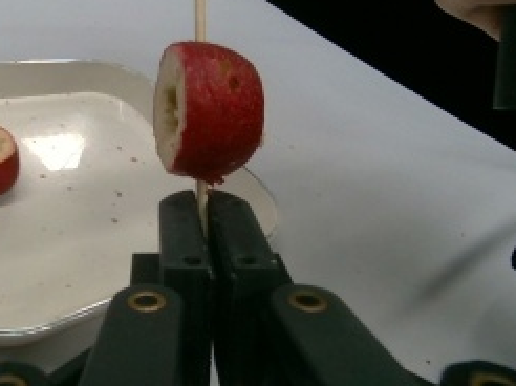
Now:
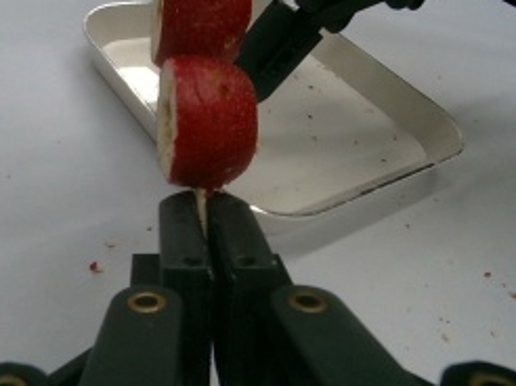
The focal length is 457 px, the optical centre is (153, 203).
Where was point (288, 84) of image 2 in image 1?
[107, 157]
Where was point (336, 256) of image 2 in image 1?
hidden
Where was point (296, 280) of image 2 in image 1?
out of view
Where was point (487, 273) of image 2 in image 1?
hidden
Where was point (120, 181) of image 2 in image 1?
out of view
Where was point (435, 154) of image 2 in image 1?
hidden
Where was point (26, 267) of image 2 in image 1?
out of view
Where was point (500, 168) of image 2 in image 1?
[332, 248]
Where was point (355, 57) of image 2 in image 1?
hidden
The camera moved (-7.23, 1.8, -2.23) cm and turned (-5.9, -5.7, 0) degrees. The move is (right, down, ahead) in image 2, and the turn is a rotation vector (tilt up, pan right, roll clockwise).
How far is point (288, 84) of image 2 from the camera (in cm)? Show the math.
Match in image 1: (107, 157)
Lens distortion: small
Without the rotation = (107, 157) rotated by (5.9, 5.7, 0) degrees = (152, 109)
Disparity in x = 152 - 288 = -136 px
Pixels from centre = 152 - 153 = -1 px
Depth = (focal length × move right - pixels from centre × move ahead) / disparity = (457 × (-7.23) - (-1) × (-2.23)) / (-136) = (-3304.11 - 2.23) / (-136) = -3306.34 / (-136) = 24.3 cm
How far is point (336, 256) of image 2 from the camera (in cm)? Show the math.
Match in image 1: hidden, so can't triangulate
Depth by eye ≈ 17.0 cm
